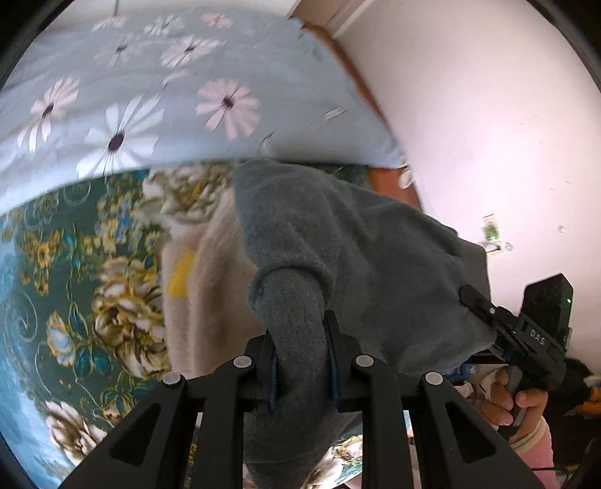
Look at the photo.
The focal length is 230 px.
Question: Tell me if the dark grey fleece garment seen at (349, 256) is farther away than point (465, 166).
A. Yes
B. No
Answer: B

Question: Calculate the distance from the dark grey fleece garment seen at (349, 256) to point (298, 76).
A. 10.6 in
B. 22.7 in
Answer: B

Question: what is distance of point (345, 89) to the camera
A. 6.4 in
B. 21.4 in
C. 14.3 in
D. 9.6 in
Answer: B

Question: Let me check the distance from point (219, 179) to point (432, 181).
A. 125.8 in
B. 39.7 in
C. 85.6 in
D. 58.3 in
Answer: D

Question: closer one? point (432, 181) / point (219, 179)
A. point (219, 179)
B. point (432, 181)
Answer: A

